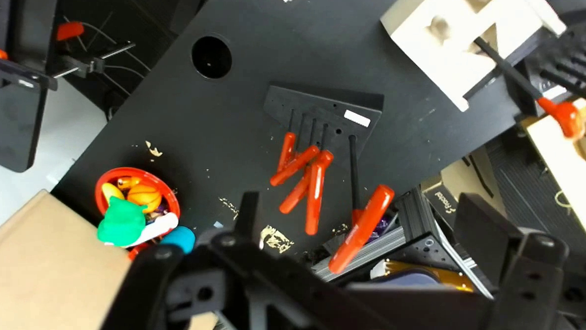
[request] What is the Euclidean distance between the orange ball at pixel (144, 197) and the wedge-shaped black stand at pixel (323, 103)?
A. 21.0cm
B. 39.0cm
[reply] B
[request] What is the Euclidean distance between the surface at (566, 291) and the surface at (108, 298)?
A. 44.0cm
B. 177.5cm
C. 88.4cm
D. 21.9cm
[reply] C
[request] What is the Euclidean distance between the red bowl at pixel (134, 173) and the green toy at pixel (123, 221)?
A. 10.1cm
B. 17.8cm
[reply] A
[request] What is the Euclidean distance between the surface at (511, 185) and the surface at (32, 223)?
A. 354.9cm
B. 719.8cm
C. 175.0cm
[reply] C
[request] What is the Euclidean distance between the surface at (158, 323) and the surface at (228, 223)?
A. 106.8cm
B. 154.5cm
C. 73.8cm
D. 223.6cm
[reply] C
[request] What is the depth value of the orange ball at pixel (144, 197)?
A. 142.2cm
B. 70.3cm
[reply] B
